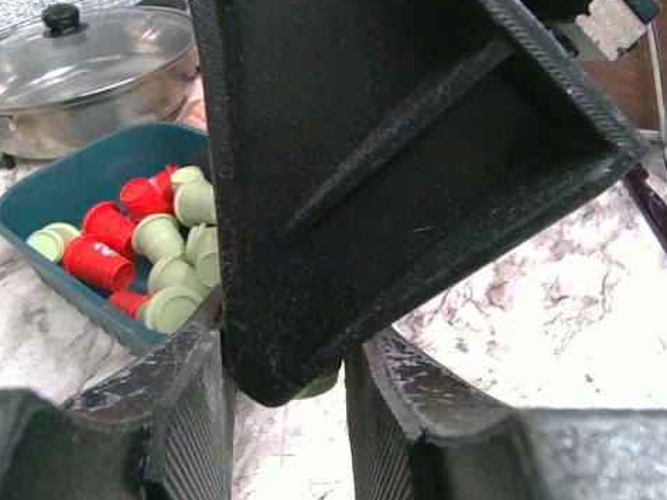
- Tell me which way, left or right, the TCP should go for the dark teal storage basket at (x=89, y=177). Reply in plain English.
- Confirmed: left.
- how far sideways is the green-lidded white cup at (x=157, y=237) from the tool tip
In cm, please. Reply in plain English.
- 9.5 centimetres left.
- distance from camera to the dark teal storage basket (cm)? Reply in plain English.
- I'd estimate 44.8 centimetres.
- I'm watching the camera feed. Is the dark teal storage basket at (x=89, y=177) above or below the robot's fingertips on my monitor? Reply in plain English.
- The dark teal storage basket at (x=89, y=177) appears above the robot's fingertips in the photo.
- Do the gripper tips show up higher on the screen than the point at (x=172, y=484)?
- Yes.
